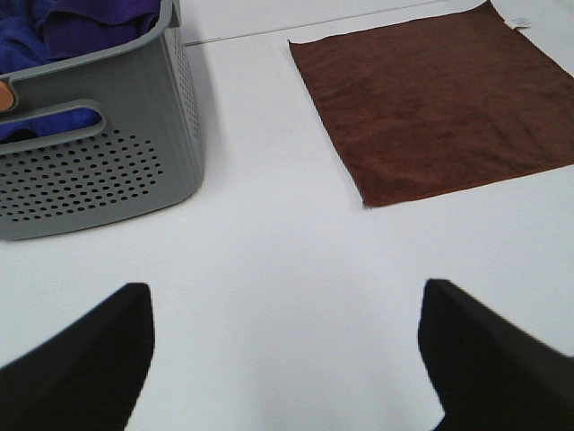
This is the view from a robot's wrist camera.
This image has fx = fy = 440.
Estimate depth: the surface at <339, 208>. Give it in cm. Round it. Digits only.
46
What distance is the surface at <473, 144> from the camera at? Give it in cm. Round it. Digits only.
51
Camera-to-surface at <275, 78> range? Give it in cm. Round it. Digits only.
62
